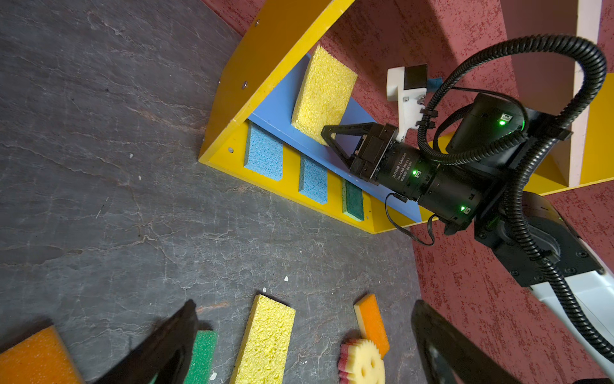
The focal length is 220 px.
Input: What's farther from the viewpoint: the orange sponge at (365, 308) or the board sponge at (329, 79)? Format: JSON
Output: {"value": "orange sponge"}
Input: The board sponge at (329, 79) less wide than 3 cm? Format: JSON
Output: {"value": false}
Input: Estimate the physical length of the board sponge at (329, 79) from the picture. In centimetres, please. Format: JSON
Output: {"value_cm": 11.7}
